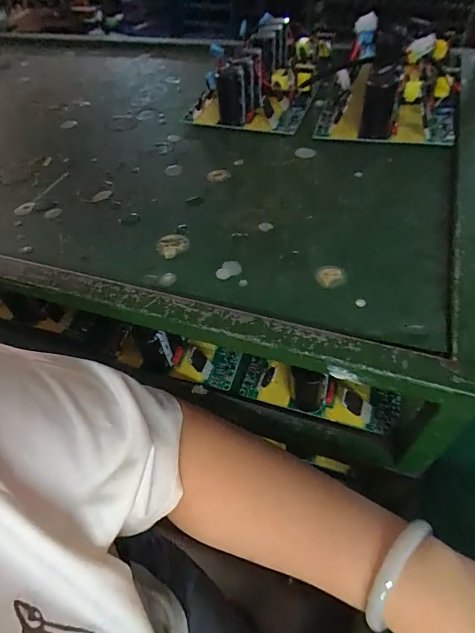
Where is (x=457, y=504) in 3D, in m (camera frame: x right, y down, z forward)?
(0.180, 0.154, 0.318)

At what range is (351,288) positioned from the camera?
10.87 inches

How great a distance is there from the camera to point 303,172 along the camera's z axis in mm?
382

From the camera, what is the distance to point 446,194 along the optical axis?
1.108ft

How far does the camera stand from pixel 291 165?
1.298 ft

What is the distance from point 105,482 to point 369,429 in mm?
216

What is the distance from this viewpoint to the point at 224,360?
381mm

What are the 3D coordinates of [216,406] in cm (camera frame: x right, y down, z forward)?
(-1.8, 8.0, 34.6)

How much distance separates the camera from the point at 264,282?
0.287m

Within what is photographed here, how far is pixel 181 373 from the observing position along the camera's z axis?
37.4cm

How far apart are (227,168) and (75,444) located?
30.5 cm

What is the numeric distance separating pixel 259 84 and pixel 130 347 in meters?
0.357

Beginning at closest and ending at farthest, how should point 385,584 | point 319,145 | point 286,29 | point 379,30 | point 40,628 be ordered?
point 40,628 < point 385,584 < point 319,145 < point 379,30 < point 286,29

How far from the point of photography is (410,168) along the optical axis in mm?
376

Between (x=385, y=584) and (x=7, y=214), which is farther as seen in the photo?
(x=7, y=214)

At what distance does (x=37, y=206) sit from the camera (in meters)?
0.368

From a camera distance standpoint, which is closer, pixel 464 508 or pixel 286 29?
pixel 464 508

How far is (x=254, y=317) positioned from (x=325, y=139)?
0.889 feet

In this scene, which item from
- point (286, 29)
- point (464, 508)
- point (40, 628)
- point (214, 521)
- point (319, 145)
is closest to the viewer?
point (40, 628)

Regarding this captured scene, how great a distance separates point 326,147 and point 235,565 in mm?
480

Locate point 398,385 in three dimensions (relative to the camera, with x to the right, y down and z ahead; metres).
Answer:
(0.094, 0.040, 0.225)

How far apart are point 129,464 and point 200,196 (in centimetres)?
24.5
